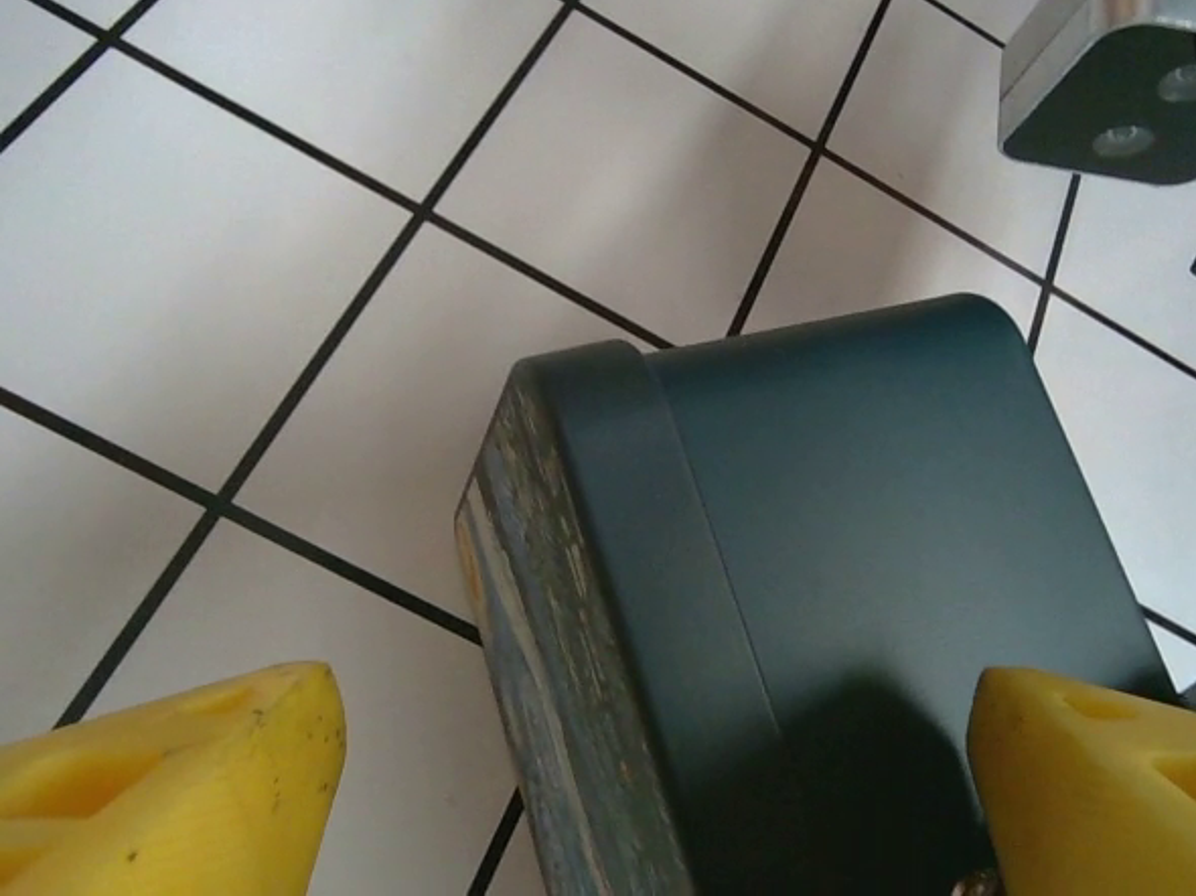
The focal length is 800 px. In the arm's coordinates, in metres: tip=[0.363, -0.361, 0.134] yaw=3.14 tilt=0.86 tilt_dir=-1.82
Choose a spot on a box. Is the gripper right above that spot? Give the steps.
Box: pixel (854, 534)
Going straight down, the gripper lands at: (656, 706)
Offset right in the picture ≈ 0.025 m
Offset up in the picture ≈ 0.021 m
Picture right, in the arm's axes = (cos(yaw), sin(yaw)) = (cos(3.14), sin(3.14)) = (-1.000, 0.002)
Picture up, in the arm's axes = (-sin(yaw), cos(yaw)) = (-0.002, -1.000)
Move = offset right × picture right + offset up × picture up = 0.025 × (-1.000, 0.002) + 0.021 × (-0.002, -1.000) = (-0.025, -0.021) m
Goal = tip + move = (0.363, -0.361) + (-0.025, -0.021) = (0.338, -0.382) m
Length of the move = √((-0.025)² + (-0.021)²) = 0.033 m
Lined up (within 0.02 m)? 0.033 ≥ 0.02, so no
